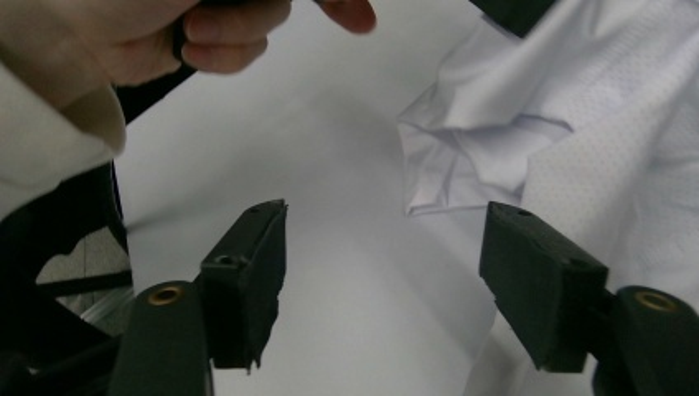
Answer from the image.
* **excess range of the crumpled fabric at x=594, y=99 relative to pixel x=612, y=253:** 4.2 centimeters.
* **distance from camera to pixel x=427, y=282:** 16.9 centimeters.
* **depth at pixel x=427, y=207:** 18.9 centimeters.
* **range to pixel x=132, y=205:** 29.8 centimeters.
